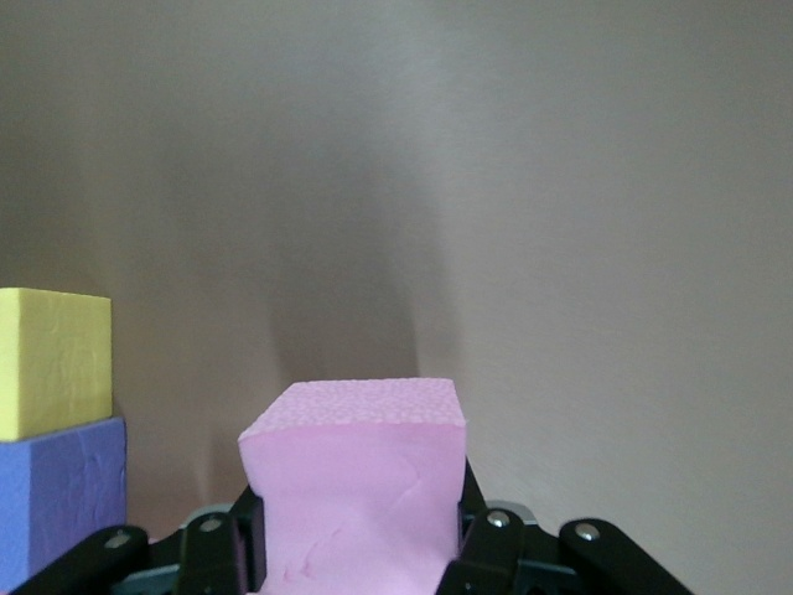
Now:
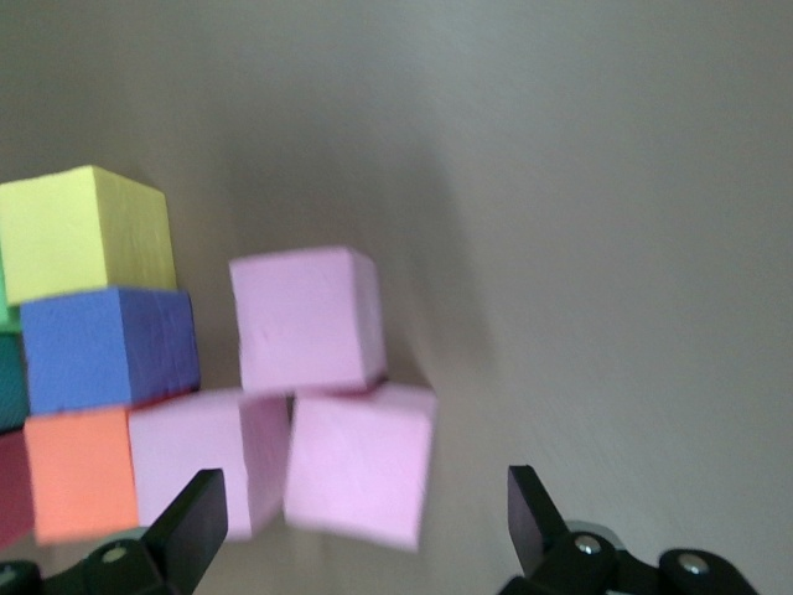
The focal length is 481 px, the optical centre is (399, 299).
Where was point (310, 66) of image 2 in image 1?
[299, 180]
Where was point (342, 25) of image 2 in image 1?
[341, 141]
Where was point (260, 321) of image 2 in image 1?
hidden
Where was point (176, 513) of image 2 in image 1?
on the gripper
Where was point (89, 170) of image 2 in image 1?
[15, 294]
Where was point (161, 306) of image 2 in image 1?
[87, 447]
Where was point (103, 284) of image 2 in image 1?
[12, 439]
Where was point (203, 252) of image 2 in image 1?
[148, 372]
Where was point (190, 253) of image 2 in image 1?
[132, 372]
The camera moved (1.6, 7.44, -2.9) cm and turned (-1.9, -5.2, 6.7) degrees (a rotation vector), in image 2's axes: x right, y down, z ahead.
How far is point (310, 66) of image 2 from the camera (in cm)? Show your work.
In image 1: (299, 180)
Lens distortion: small
Corrected for the turn = (299, 180) rotated by (1.9, 5.2, -6.7) degrees = (329, 175)
Shift in y = 175 - 66 = 109 px
Pixels from centre = 175 - 299 = -124 px
Depth = (focal length * move down - pixels from centre * move ahead) / shift = (481 * 7.44 - (-124) * (-2.9)) / 109 = (3578.64 - 359.6) / 109 = 3219.04 / 109 = 29.5 cm
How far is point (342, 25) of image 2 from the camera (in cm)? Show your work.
In image 1: (341, 141)
Lens distortion: small
Corrected for the turn = (341, 141) rotated by (1.9, 5.2, -6.7) degrees = (365, 130)
Shift in y = 130 - 25 = 105 px
Pixels from centre = 130 - 299 = -169 px
Depth = (focal length * move down - pixels from centre * move ahead) / shift = (481 * 7.44 - (-169) * (-2.9)) / 105 = (3578.64 - 490.1) / 105 = 3088.54 / 105 = 29.4 cm
